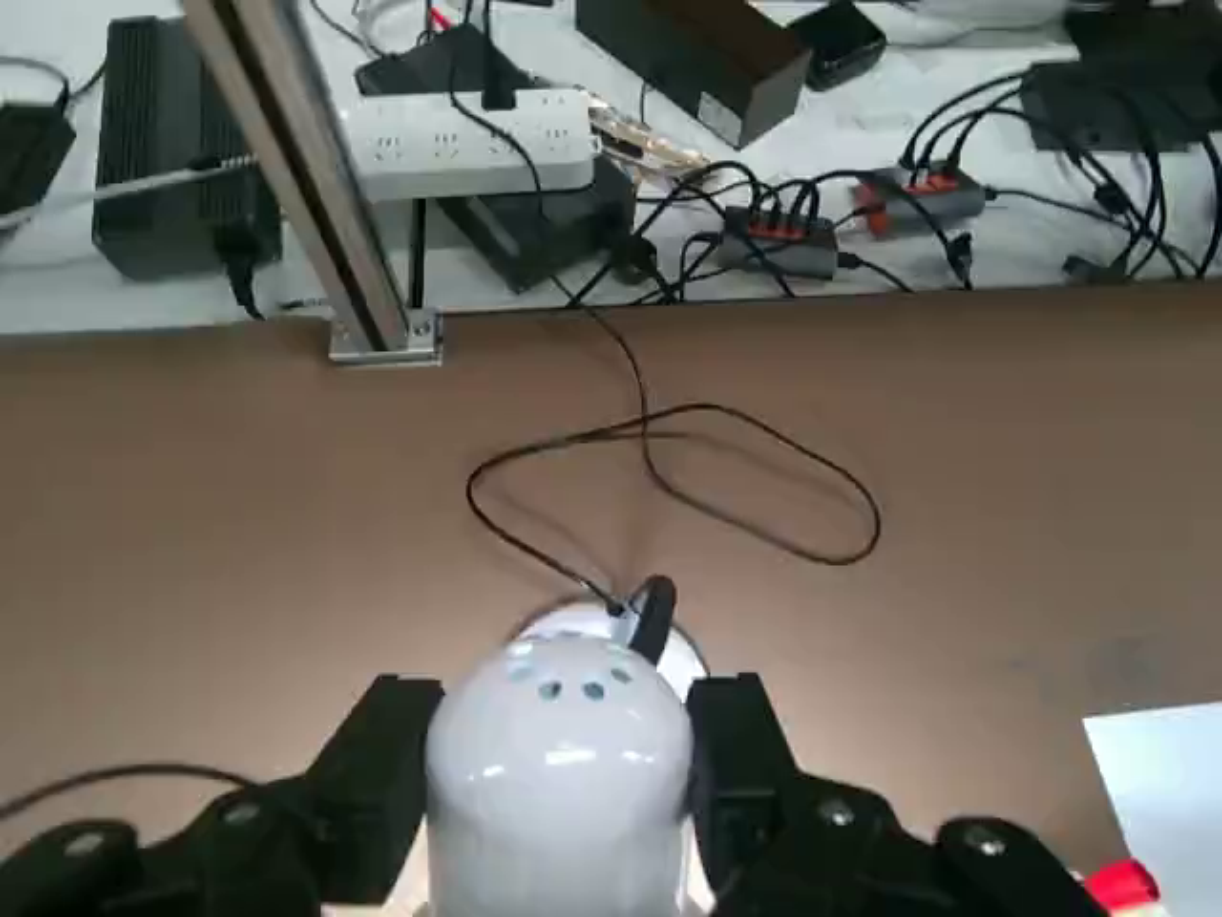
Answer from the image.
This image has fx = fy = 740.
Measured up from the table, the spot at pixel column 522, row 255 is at 4.9 centimetres.
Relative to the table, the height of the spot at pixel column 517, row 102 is 8.9 centimetres.
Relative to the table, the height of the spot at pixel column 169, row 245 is 4.0 centimetres.
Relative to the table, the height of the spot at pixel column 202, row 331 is 0.0 centimetres.
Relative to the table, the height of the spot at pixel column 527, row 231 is 5.5 centimetres.
